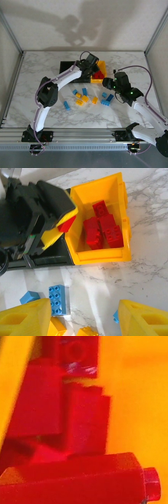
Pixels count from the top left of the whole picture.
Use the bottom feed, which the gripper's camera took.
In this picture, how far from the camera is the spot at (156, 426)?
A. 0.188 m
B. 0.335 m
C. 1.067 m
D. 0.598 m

A. 0.188 m

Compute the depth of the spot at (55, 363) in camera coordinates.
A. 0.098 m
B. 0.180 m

B. 0.180 m

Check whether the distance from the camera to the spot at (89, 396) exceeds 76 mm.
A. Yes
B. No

A. Yes

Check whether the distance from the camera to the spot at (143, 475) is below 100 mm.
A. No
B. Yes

B. Yes

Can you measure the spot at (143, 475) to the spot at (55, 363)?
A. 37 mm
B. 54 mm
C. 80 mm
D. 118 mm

D. 118 mm

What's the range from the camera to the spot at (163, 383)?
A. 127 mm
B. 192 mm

B. 192 mm

